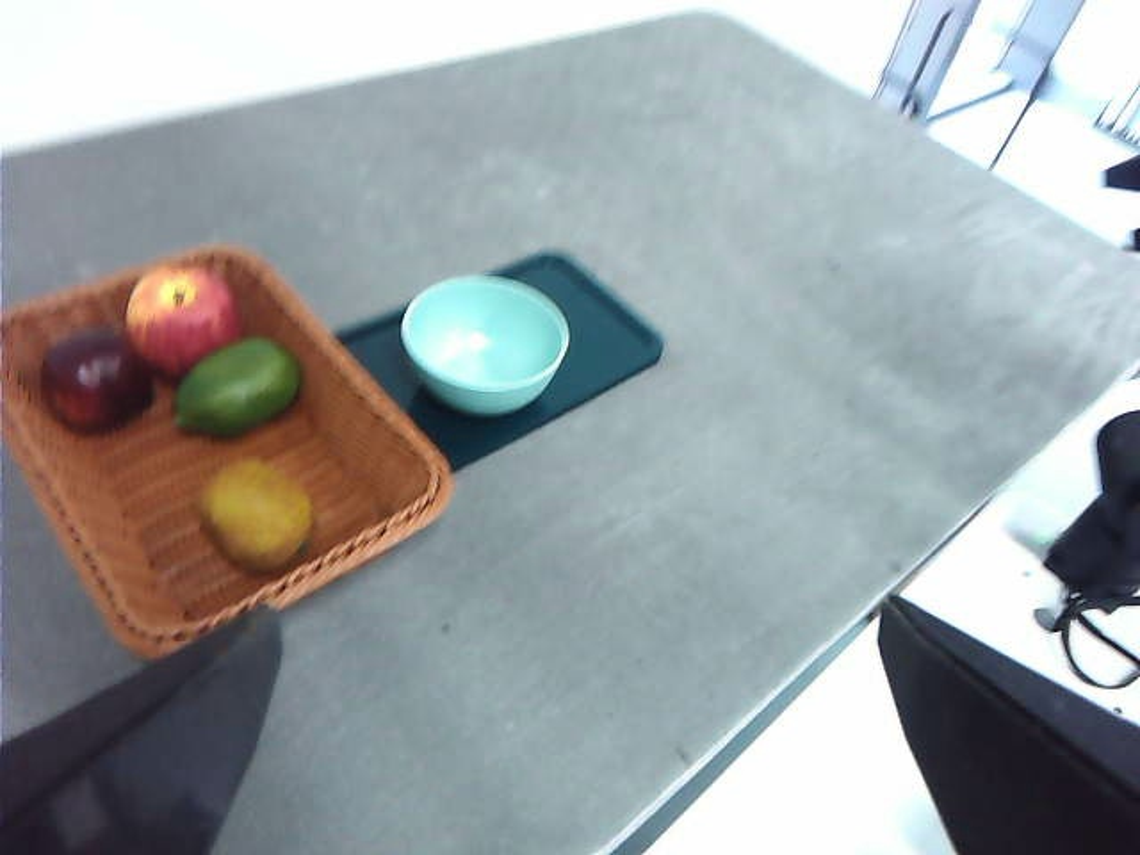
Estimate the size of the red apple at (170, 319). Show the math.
Physical size ≈ 7.1 cm
Endpoints: (133, 345), (225, 283)
Size in the image = √((225 − 133)² + (345 − 283)²) = 111 px
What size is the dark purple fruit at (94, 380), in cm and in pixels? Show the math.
Physical size ≈ 6.2 cm
Endpoints: (72, 335), (117, 424)
Size in the image = √((117 − 72)² + (424 − 335)²) = 100 px
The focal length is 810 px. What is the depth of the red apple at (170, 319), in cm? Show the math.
Distance = focal length × physical size ÷ size in the image = 810 × 7.1 ÷ 111 = 51.8 cm
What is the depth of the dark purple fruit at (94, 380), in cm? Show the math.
Distance = focal length × physical size ÷ size in the image = 810 × 6.2 ÷ 100 = 50.2 cm
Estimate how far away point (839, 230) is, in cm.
87.9
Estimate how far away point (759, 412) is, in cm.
67.0
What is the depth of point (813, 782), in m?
0.468
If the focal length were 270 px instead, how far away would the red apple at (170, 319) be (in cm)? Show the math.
Distance = focal length × physical size ÷ size in the image = 270 × 7.1 ÷ 111 = 17.3 cm
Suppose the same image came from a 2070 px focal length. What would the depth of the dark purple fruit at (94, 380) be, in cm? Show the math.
Distance = focal length × physical size ÷ size in the image = 2070 × 6.2 ÷ 100 = 128.3 cm
